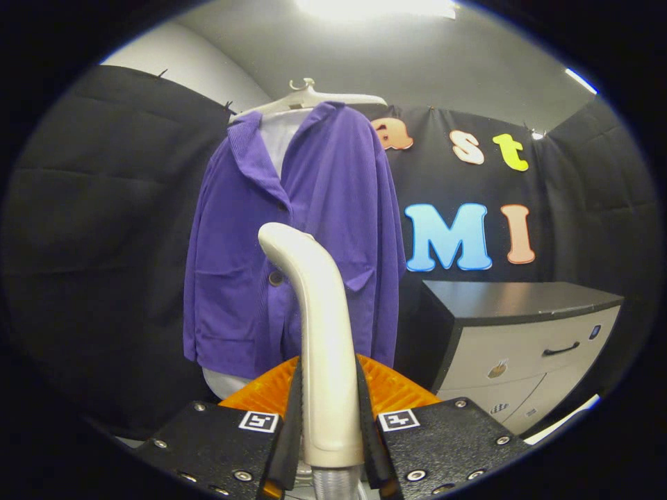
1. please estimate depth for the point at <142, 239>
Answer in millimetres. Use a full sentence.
The point at <142, 239> appears at a camera distance of 643 mm.
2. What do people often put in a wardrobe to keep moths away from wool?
Cedar blocks or mothballs
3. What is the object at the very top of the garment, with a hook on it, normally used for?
It is used for hanging up clothes.
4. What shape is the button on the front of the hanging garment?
Round
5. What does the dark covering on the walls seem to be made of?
Black fabric
